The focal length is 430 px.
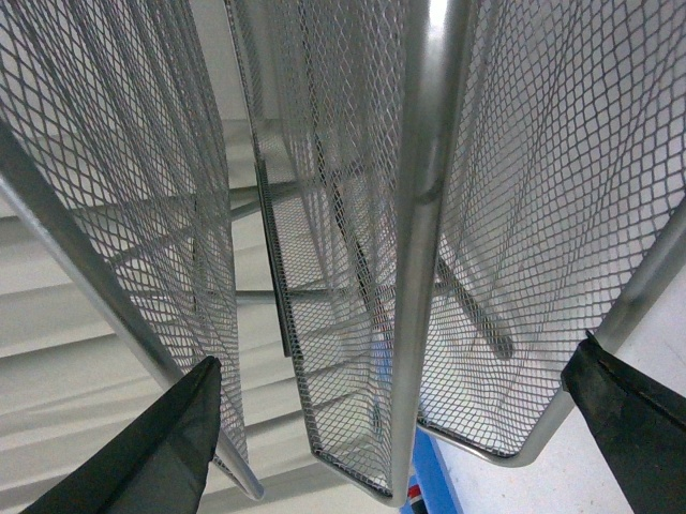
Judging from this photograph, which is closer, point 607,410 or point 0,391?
point 607,410

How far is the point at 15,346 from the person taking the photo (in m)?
0.489

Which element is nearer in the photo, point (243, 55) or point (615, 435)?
point (615, 435)

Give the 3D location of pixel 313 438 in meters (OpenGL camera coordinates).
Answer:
(-0.015, -0.090, -0.216)

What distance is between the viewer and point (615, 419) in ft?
0.278

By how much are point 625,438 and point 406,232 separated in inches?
2.31

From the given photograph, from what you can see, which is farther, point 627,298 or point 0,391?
point 0,391

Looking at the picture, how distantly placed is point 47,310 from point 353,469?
1.405 feet

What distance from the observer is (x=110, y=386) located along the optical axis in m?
0.567

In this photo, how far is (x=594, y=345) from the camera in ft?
0.306

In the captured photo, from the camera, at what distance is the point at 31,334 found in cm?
48.3

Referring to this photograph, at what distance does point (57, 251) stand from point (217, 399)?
0.045 meters

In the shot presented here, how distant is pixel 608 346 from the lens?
115 millimetres

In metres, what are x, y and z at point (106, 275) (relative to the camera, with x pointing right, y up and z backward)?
(-0.050, -0.003, -0.090)

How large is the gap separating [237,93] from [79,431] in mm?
545

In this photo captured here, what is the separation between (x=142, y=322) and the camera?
9.9 cm

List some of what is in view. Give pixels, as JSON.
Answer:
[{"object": "rack", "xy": [429, 161]}]

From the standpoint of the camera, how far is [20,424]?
57.3 cm
